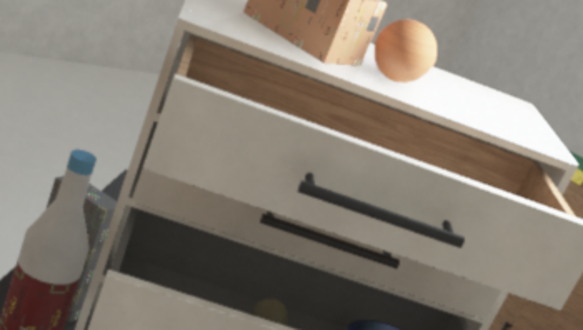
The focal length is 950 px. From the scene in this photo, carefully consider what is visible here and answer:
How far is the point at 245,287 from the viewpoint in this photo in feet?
3.628

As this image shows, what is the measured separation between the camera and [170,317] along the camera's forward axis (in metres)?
0.886

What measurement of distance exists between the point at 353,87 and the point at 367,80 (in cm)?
3.1

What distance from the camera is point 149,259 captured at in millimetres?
1090

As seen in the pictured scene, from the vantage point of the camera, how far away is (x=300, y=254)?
3.340ft

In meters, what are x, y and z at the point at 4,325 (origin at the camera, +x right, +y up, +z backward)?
(-0.347, -0.194, -1.130)

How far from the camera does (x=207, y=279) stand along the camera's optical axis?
1.101 meters

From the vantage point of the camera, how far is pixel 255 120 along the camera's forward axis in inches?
32.16

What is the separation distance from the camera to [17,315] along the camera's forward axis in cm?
111.3

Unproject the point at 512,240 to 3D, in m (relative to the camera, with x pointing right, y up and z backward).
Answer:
(0.201, -0.069, -0.864)

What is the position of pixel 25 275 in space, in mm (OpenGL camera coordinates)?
(-310, -129, -1096)

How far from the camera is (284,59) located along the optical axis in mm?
950

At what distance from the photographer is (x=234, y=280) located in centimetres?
110.2
